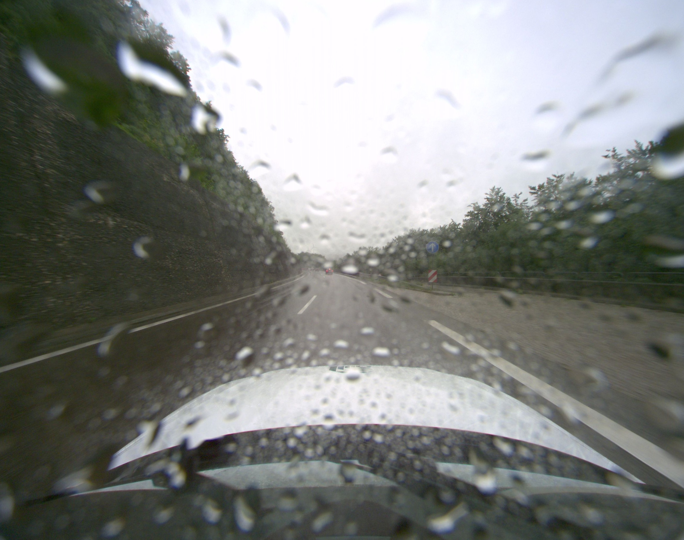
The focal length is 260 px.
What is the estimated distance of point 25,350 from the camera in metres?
5.00

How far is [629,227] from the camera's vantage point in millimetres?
14371

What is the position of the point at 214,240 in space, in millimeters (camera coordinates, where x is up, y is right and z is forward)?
(1738, -8290, 16089)

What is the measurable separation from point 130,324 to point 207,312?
2305mm

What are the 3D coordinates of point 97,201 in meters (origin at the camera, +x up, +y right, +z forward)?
(2.18, -8.23, 8.46)

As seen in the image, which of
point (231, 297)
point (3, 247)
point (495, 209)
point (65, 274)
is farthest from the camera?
point (495, 209)

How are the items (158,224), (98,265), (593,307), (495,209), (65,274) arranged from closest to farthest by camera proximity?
(65,274)
(98,265)
(593,307)
(158,224)
(495,209)

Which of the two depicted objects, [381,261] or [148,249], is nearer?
[148,249]

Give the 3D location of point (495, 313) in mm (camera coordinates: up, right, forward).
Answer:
(-1466, 4924, 8453)

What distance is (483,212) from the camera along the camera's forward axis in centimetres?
3798

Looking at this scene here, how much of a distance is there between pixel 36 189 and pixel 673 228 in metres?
25.4

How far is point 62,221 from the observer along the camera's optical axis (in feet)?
23.2

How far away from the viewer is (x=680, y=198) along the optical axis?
12.0m

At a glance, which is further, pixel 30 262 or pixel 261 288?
pixel 261 288

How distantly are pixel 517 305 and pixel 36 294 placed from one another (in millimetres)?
14354

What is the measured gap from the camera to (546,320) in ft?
23.5

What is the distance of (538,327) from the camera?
20.5 feet

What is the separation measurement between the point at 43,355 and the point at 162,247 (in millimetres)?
6985

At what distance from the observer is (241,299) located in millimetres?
13781

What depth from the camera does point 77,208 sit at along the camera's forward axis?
25.0 feet

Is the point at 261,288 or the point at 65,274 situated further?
the point at 261,288

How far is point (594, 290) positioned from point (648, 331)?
7.35 meters

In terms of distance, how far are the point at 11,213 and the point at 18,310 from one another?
2.33 m
